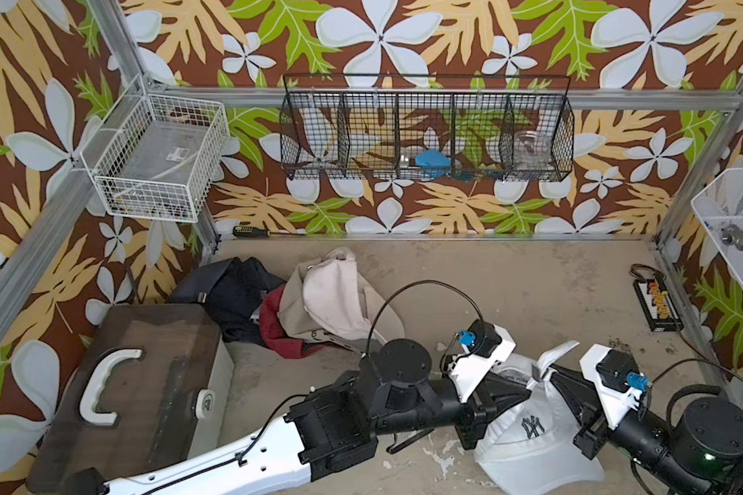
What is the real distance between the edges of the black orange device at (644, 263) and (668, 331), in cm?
19.0
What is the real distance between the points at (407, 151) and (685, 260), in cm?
75.4
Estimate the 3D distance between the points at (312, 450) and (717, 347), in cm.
99.9
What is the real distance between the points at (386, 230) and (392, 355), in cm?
81.2
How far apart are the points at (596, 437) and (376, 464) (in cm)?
47.9
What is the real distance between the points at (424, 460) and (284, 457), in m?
0.461
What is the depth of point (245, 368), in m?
0.997
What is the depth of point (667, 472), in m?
0.487
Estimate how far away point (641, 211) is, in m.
1.221
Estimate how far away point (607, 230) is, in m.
1.271
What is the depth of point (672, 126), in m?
1.028
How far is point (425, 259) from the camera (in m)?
1.195
